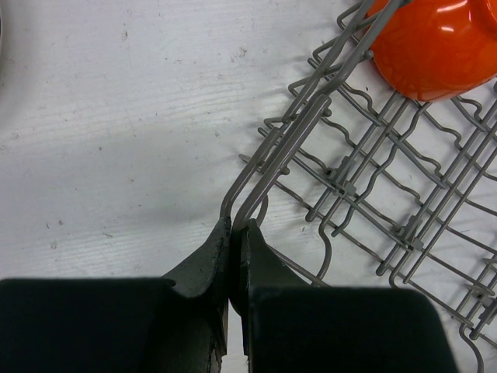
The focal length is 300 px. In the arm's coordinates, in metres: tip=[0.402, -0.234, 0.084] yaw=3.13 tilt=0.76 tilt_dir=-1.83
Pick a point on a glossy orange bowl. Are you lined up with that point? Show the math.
Glossy orange bowl: pixel (436, 50)
Spot straight below the gripper: (236, 238)
Gap right in the picture ~ 0.124 m
Gap up in the picture ~ 0.103 m
Picture right, in the arm's axes = (cos(yaw), sin(yaw)) = (cos(3.13), sin(3.13)) = (-1.000, 0.012)
Picture up, in the arm's axes = (-sin(yaw), cos(yaw)) = (-0.012, -1.000)
Move = gap right * picture right + gap up * picture up = 0.124 * (-1.000, 0.012) + 0.103 * (-0.012, -1.000) = (-0.125, -0.102) m
Target = tip + move = (0.402, -0.234) + (-0.125, -0.102) = (0.277, -0.336) m
Length of the move = sqrt((-0.125)**2 + (-0.102)**2) = 0.161 m
Lined up (within 0.02 m)? 0.161 >= 0.02, so no
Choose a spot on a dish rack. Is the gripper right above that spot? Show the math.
Dish rack: pixel (449, 180)
Spot straight below the gripper: (236, 238)
Gap right in the picture ~ 0.194 m
Gap up in the picture ~ 0.020 m
Picture right, in the arm's axes = (cos(yaw), sin(yaw)) = (cos(3.13), sin(3.13)) = (-1.000, 0.012)
Picture up, in the arm's axes = (-sin(yaw), cos(yaw)) = (-0.012, -1.000)
Move = gap right * picture right + gap up * picture up = 0.194 * (-1.000, 0.012) + 0.020 * (-0.012, -1.000) = (-0.194, -0.018) m
Target = tip + move = (0.402, -0.234) + (-0.194, -0.018) = (0.208, -0.252) m
Length of the move = sqrt((-0.194)**2 + (-0.018)**2) = 0.195 m
Lined up (within 0.02 m)? 0.195 >= 0.02, so no
